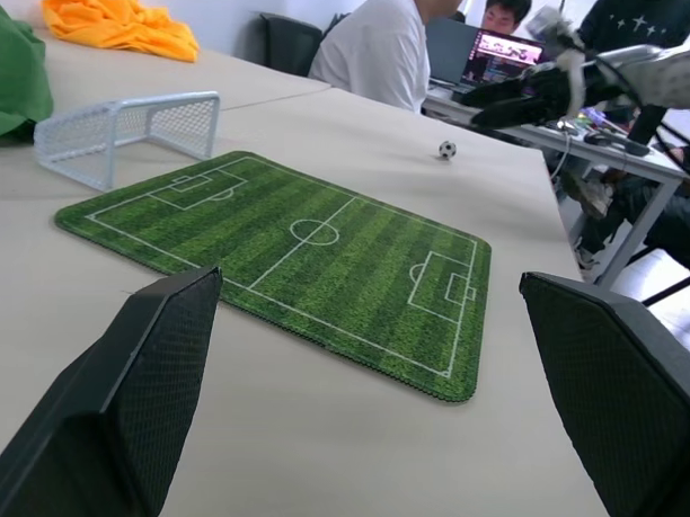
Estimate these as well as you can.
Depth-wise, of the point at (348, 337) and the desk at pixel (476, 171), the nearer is the point at (348, 337).
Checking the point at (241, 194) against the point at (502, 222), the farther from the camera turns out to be the point at (502, 222).
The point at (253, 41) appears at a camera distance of 1039 mm.
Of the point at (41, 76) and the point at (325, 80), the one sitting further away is the point at (325, 80).
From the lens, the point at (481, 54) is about 1464 mm away.
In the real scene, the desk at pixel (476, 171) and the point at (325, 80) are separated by 701 mm, point to point.
